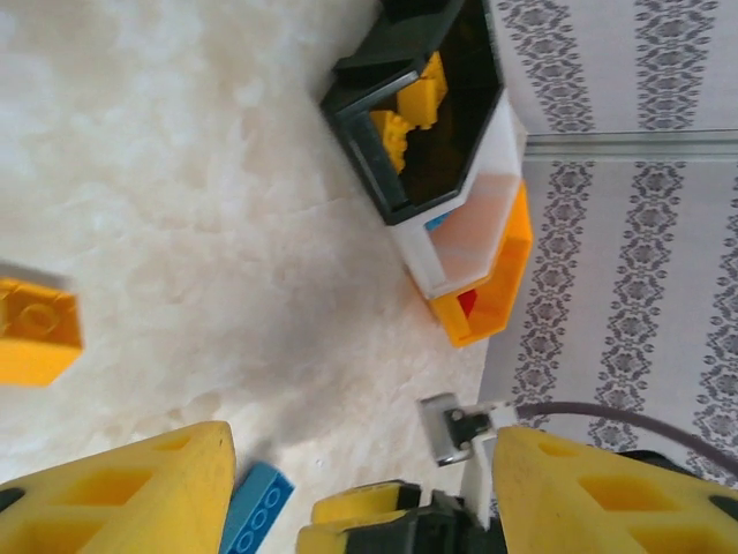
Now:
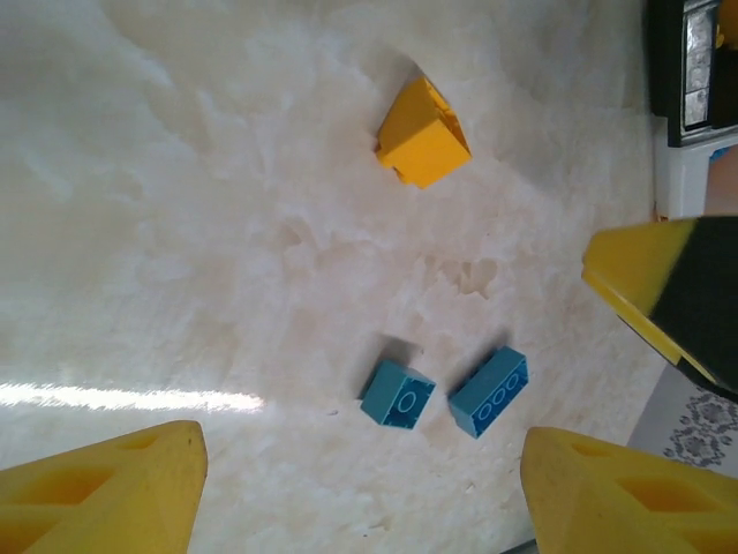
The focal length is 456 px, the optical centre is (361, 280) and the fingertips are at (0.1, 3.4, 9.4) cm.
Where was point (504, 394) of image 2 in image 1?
[266, 514]
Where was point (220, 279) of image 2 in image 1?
out of view
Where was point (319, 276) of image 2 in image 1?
out of view
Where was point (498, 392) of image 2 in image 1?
[258, 513]
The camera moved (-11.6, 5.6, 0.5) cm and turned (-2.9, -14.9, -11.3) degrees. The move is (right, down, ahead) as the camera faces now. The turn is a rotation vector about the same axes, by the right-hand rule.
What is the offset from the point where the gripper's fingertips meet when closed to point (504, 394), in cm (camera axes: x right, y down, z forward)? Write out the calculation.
In image 1: (266, 514)
Lens distortion: small
Corrected for the turn = (266, 514) rotated by (2.9, 14.9, 11.3) degrees = (347, 469)
Parallax in x = 347 - 504 = -157 px
Pixels from centre = 347 - 361 = -14 px
Depth = (focal length * move right - pixels from centre * move ahead) / parallax = (456 * (-11.6) - (-14) * 0.5) / (-157) = (-5289.6 - (-7)) / (-157) = -5282.6 / (-157) = 33.6 cm
Right of the camera = (x - centre x) * depth / focal length = (504 - 361) * 33.6 / 456 = 10.5 cm
Down from the camera = (y - centre y) * depth / focal length = (394 - 280) * 33.6 / 456 = 8.4 cm
Offset = (right, down, depth) - fingertips = (10.5, 8.4, 33.6) - (0.1, 3.4, 9.4) = (10.4, 5.0, 24.2) cm
If I closed now, would that point be between the fingertips? no
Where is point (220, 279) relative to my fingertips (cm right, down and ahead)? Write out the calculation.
In image 1: out of view, so can't triangulate
Depth by eye ≈ 18.6 cm
Right of the camera = (x - centre x) * depth / focal length = (220 - 361) * 18.6 / 456 = -5.8 cm
Down from the camera = (y - centre y) * depth / focal length = (279 - 280) * 18.6 / 456 = 0.0 cm
Offset = (right, down, depth) - fingertips = (-5.8, 0.0, 18.6) - (0.1, 3.4, 9.4) = (-5.9, -3.4, 9.2) cm
If I closed now, would that point be between the fingertips? no
